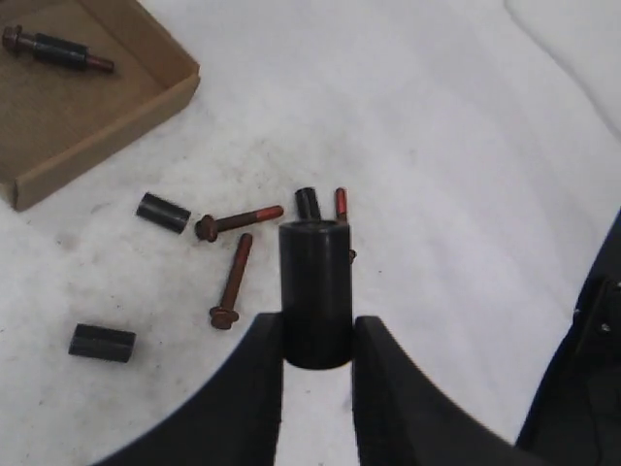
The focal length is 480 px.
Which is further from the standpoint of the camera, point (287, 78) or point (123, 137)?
point (287, 78)

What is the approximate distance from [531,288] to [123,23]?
44.1 centimetres

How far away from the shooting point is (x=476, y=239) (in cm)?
47.8

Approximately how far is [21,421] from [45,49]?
0.246 metres

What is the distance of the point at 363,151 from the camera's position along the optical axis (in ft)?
1.517

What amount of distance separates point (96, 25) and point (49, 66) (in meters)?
0.057

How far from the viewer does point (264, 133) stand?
1.379 ft

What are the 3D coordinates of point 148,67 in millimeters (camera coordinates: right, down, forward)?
(-132, -117, 392)

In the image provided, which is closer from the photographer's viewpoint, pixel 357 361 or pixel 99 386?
pixel 357 361

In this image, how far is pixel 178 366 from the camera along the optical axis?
0.309m

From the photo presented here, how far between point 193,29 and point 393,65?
223 millimetres

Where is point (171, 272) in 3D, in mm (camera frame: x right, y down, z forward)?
(-97, 42, 333)

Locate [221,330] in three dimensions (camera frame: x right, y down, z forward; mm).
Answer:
(-62, 82, 331)

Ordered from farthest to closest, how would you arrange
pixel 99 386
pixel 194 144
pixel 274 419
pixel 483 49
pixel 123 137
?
pixel 483 49 > pixel 194 144 > pixel 123 137 > pixel 99 386 > pixel 274 419

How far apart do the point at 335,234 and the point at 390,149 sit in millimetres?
378

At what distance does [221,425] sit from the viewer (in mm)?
70

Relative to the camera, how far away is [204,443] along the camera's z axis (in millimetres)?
65

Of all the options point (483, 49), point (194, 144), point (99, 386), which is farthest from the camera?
point (483, 49)

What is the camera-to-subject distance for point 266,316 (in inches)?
4.45

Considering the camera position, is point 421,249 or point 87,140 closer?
point 87,140

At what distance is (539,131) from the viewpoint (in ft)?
1.996

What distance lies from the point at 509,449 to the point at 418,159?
1.448ft

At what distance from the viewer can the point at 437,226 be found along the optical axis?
46.2cm
